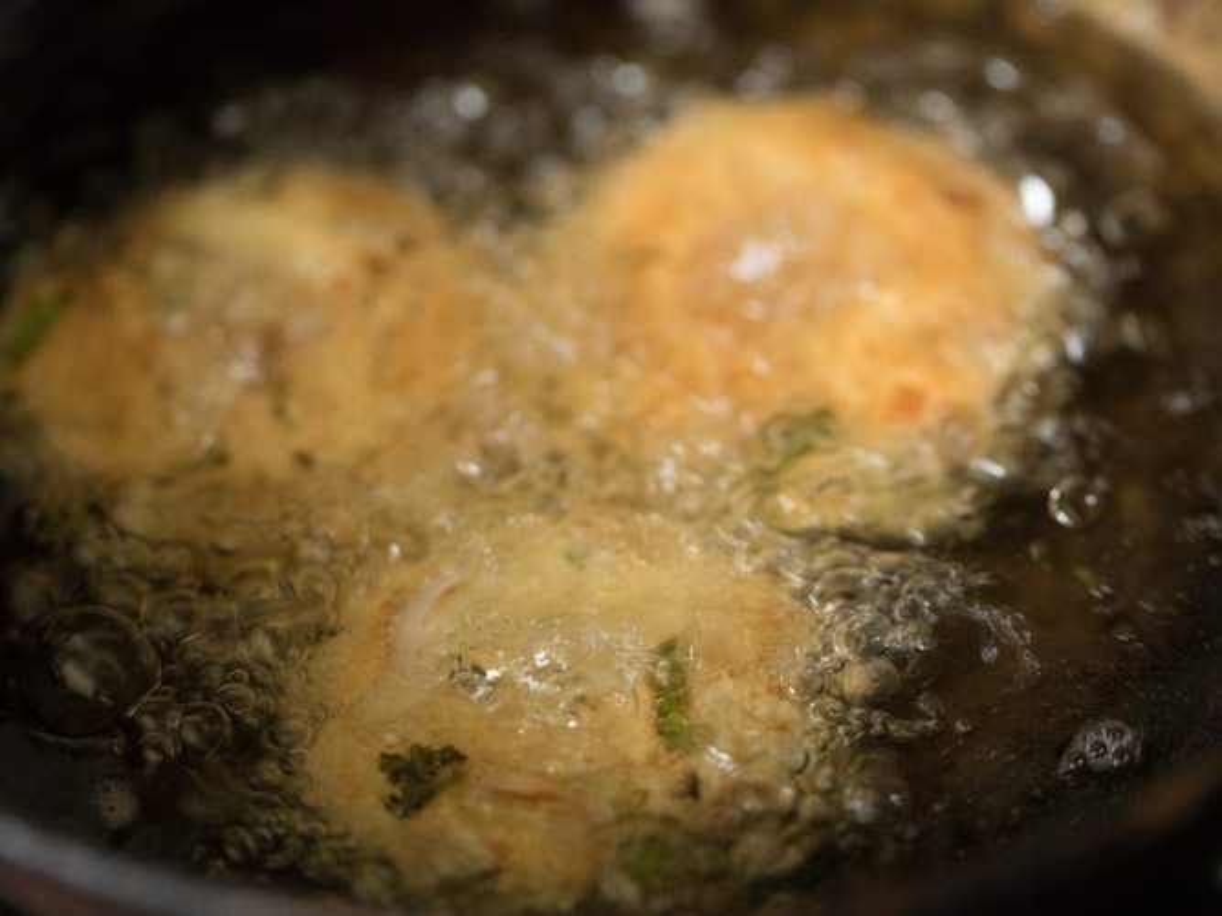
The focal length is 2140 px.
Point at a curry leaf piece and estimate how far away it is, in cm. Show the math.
Pixel: (420, 775)
Edges: (387, 799), (460, 752)
Size in pixels = √((460 - 387)² + (799 - 752)²) = 87 px
Actual size ≈ 1.0 cm
Depth = focal length × actual size / size in pixels = 2140 × 1.0 / 87 = 24.6 cm
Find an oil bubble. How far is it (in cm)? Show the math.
Pixel: (85, 669)
Edges: (22, 700), (147, 640)
Size in pixels = √((147 - 22)² + (700 - 640)²) = 139 px
Actual size ≈ 1.7 cm
Depth = focal length × actual size / size in pixels = 2140 × 1.7 / 139 = 26.2 cm
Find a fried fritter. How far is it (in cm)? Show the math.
Pixel: (805, 312)
Edges: (548, 242), (1043, 370)
Size in pixels = √((1043 - 548)² + (370 - 242)²) = 511 px
Actual size ≈ 7.2 cm
Depth = focal length × actual size / size in pixels = 2140 × 7.2 / 511 = 30.2 cm
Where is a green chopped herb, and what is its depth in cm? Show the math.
Pixel: (673, 700)
Edges: (667, 640), (680, 752)
Size in pixels = √((680 - 667)² + (752 - 640)²) = 113 px
Actual size ≈ 1.3 cm
Depth = focal length × actual size / size in pixels = 2140 × 1.3 / 113 = 24.6 cm
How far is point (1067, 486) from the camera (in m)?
0.288
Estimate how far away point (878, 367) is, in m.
0.292
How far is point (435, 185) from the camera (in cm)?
33.4
